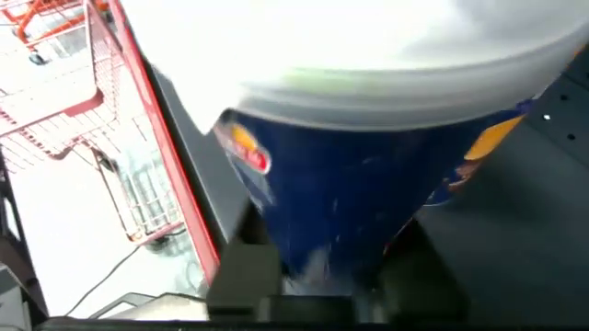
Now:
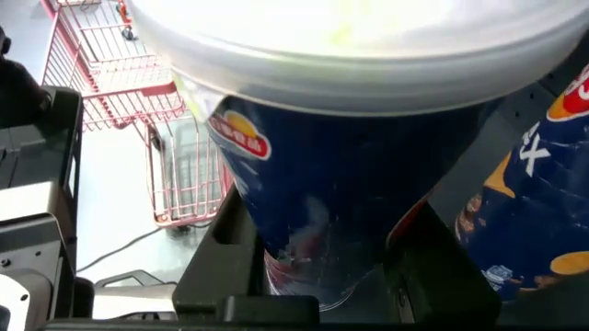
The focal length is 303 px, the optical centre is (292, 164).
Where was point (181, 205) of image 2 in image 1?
[152, 218]
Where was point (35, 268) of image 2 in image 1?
[1, 321]
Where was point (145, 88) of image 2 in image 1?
[68, 108]
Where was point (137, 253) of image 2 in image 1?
[123, 276]
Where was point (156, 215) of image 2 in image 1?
[130, 235]
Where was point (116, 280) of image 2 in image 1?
[107, 310]
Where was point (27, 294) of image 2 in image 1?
out of view
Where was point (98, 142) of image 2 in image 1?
[43, 180]
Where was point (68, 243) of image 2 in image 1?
[29, 285]
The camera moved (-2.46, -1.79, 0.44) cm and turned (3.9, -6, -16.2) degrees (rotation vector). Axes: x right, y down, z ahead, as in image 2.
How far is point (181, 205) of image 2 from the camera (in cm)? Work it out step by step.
In image 1: (152, 218)
Lens distortion: small
With the camera's turn undone = (152, 218) rotated by (-3.9, 6, 16.2) degrees = (176, 201)
Disparity in x = 176 − 181 = -5 px, too small to triangulate
Depth by eye ≈ 123.5 cm
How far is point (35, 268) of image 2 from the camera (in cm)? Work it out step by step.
In image 1: (1, 321)
Lens distortion: small
With the camera's turn undone = (1, 321) rotated by (-3.9, 6, 16.2) degrees = (18, 253)
Disparity in x = 18 − 35 = -17 px
Pixels from centre = 18 − 292 = -274 px
Depth = (focal length × move right − pixels from centre × move ahead) ÷ disparity = (303 × (-2.46) − (-274) × 0.44) ÷ (-17) = (-745.38 − (-120.56)) ÷ (-17) = -624.82 ÷ (-17) = 36.8 cm
